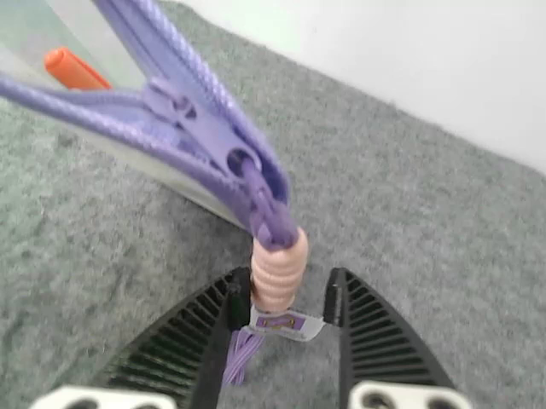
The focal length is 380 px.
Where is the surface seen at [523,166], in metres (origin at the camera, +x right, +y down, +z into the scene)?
(0.260, -0.041, 0.414)

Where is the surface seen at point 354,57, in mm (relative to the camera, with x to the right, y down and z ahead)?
(80, -161, 422)

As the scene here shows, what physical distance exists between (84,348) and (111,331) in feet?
0.050

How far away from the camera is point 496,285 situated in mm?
302

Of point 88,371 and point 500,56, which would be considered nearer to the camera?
point 88,371

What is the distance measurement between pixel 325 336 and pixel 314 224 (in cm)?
8.8

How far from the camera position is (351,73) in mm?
433

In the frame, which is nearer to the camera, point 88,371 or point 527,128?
point 88,371

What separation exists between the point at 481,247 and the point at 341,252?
127 millimetres

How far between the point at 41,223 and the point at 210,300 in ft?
0.647

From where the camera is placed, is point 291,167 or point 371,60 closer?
point 291,167

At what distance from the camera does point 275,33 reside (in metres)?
0.442

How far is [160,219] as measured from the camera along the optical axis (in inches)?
10.67

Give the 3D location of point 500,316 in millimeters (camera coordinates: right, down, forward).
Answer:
(161, 82, 284)

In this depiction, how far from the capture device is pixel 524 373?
0.259 meters

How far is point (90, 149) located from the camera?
0.973 ft

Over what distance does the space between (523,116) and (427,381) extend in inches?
15.82

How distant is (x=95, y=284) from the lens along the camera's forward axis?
0.762 feet

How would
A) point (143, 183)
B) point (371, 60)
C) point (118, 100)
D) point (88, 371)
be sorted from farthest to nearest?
1. point (371, 60)
2. point (143, 183)
3. point (88, 371)
4. point (118, 100)

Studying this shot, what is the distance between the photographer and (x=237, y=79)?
15.66 inches

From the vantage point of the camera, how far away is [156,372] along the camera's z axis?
0.258ft

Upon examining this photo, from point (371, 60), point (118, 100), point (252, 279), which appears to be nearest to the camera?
point (118, 100)

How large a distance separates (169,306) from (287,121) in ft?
0.698
